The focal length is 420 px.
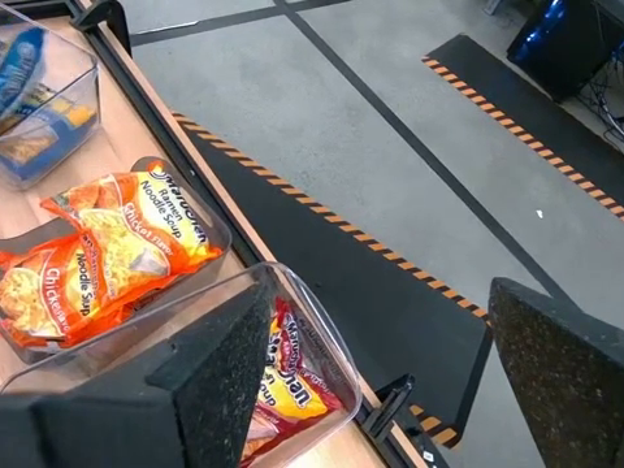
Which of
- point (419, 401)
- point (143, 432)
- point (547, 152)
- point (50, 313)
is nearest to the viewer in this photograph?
point (143, 432)

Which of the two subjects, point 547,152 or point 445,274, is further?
point 547,152

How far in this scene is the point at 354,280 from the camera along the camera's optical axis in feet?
4.78

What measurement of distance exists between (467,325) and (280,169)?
90.4 cm

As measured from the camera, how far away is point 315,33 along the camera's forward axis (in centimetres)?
211.6

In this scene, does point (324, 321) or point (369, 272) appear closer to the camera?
point (324, 321)

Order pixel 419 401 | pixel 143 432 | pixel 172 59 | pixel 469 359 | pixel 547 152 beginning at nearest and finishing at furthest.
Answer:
pixel 143 432
pixel 419 401
pixel 469 359
pixel 172 59
pixel 547 152

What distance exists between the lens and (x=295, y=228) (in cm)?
150.7

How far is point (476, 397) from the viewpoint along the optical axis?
1364mm

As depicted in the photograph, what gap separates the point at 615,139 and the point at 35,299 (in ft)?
9.25

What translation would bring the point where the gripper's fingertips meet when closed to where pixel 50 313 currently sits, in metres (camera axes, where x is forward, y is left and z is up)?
(0.257, 0.236, -0.049)

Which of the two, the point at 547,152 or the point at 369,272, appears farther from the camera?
the point at 547,152

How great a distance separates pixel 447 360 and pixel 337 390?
44.91 inches

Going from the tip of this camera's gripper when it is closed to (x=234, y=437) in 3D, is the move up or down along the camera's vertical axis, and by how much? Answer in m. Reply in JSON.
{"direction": "down", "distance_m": 0.021}

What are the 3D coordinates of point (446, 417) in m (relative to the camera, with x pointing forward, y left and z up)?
(1.299, -0.425, -0.579)

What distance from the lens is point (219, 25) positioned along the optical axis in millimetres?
1971

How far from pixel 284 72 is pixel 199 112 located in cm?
47.0

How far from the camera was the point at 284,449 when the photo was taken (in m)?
0.37

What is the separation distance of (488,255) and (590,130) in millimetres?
1242

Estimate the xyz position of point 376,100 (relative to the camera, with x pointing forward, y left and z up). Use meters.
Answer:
(1.976, -0.308, 0.631)

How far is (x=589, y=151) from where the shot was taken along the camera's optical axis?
217.5 centimetres

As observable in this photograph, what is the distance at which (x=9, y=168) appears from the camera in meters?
0.45

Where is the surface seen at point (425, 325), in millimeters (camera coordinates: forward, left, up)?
(1436, -396, -316)

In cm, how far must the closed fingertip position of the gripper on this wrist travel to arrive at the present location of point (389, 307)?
137.2

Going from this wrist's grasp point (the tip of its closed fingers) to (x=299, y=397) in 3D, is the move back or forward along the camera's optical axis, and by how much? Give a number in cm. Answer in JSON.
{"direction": "forward", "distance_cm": 26.1}

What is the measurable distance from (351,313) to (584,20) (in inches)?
77.85

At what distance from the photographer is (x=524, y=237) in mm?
1774
